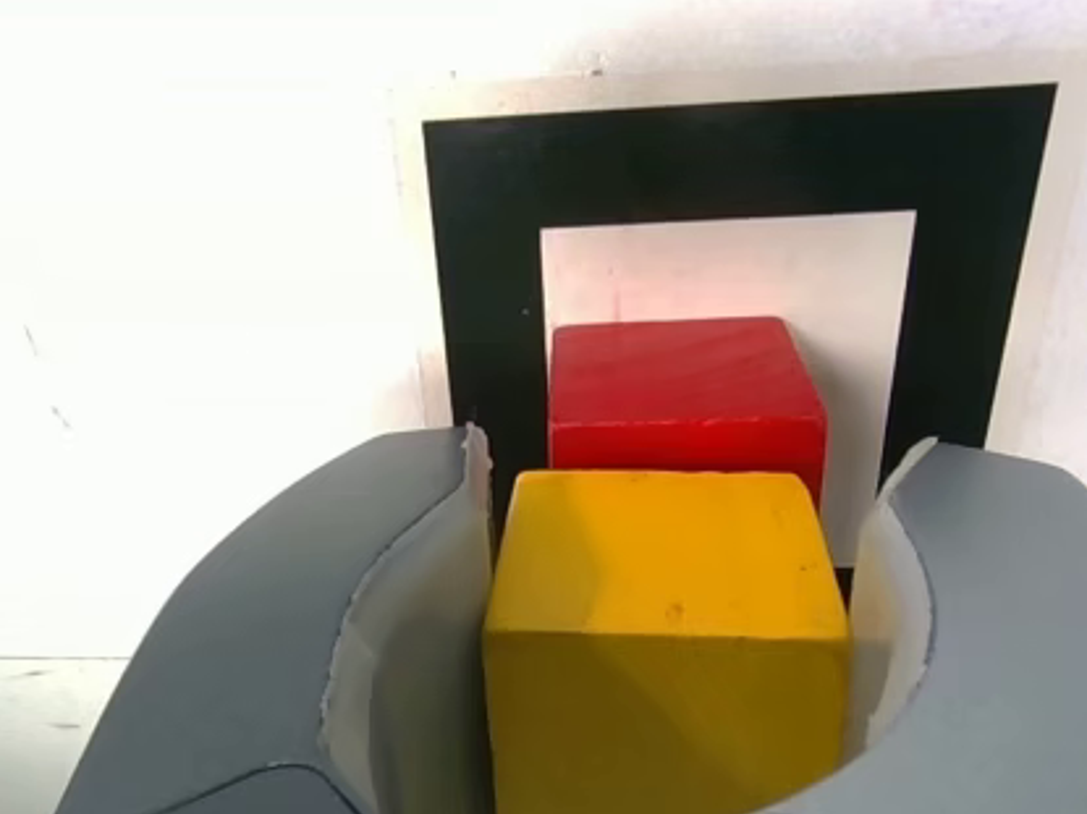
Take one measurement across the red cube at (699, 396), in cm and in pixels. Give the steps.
True size ≈ 4.2 cm
Edge pixels: (551, 377), (824, 413)
Apparent size = √((824 − 551)² + (413 − 377)²) = 275 px
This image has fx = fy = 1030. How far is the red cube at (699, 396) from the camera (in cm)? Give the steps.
Distance = focal length × true size / apparent size = 1030 × 4.2 / 275 = 15.7 cm
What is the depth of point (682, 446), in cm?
14.3
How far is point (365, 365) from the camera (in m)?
0.188
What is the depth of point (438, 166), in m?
0.167
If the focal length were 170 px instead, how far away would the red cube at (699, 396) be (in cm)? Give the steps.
Distance = focal length × true size / apparent size = 170 × 4.2 / 275 = 2.6 cm
